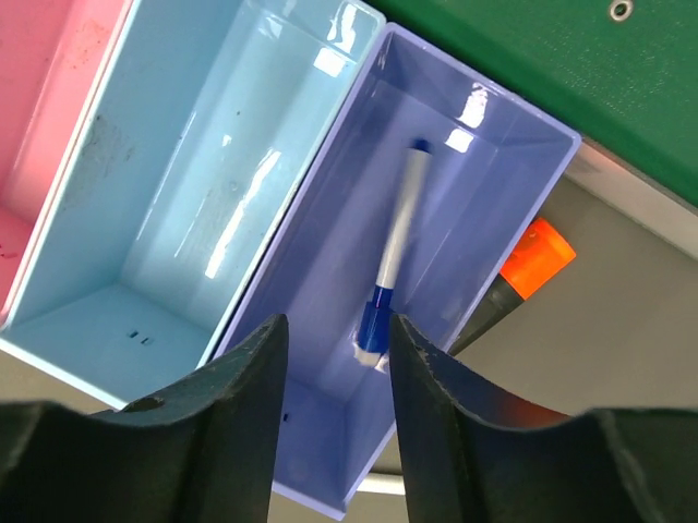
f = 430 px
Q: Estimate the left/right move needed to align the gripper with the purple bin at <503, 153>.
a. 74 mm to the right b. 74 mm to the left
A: a
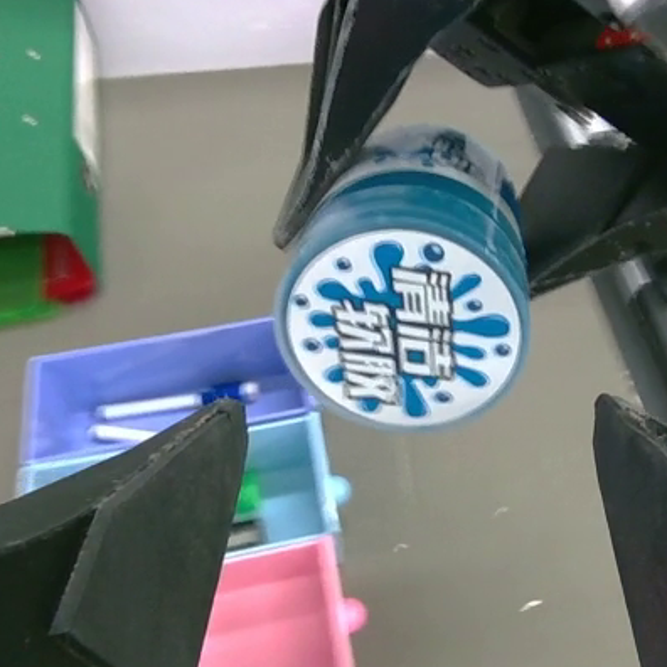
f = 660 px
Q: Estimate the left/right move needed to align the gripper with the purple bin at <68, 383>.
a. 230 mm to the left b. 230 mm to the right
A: a
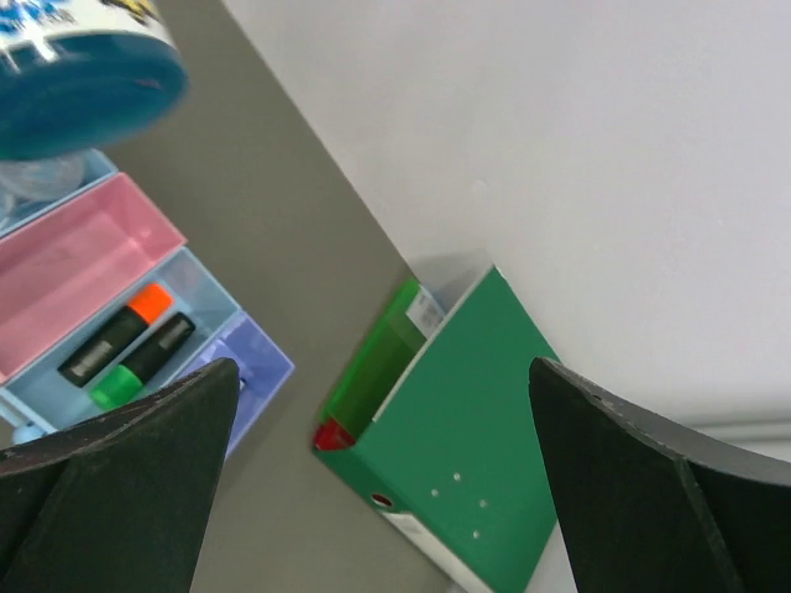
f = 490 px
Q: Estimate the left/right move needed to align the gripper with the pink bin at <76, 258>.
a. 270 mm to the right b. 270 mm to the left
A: b
